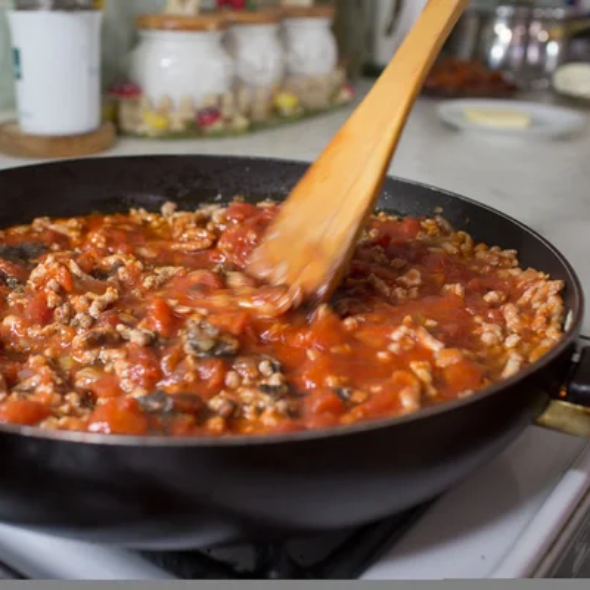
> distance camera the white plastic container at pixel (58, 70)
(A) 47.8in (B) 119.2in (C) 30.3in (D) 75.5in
(A)
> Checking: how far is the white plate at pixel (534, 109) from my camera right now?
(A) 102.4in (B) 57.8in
(B)
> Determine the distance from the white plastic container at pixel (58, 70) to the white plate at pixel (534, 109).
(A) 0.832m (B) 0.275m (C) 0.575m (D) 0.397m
(C)
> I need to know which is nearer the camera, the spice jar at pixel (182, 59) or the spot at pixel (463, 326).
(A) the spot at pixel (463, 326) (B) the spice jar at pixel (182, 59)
(A)
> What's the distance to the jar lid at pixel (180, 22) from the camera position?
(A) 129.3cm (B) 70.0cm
(A)
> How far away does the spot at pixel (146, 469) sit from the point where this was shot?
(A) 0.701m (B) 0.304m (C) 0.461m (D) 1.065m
(A)
